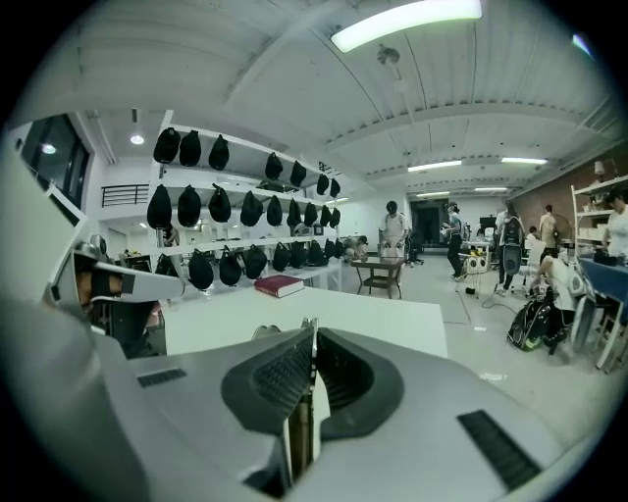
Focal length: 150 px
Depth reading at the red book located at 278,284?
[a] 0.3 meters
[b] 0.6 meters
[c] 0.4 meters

[b] 0.6 meters

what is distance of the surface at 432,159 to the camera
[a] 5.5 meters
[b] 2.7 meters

[b] 2.7 meters

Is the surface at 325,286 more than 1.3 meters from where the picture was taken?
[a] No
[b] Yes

[b] Yes

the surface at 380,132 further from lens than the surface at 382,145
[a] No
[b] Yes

[a] No

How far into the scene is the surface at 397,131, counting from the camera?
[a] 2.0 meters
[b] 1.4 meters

[a] 2.0 meters

